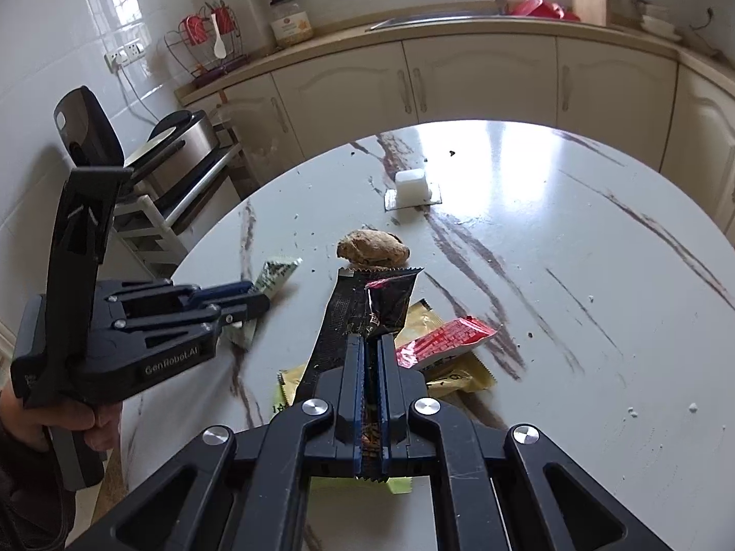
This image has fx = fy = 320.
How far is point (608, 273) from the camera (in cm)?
17.2
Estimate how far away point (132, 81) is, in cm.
73.6
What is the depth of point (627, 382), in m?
0.124
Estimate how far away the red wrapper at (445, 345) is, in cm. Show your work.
True span ≈ 1.6 cm
Opposite edges: (437, 328), (452, 358)
Apparent span = √((452 - 437)² + (358 - 328)²) = 34 px
Depth = focal length · true span / apparent span = 320 · 1.6 / 34 = 15.1 cm
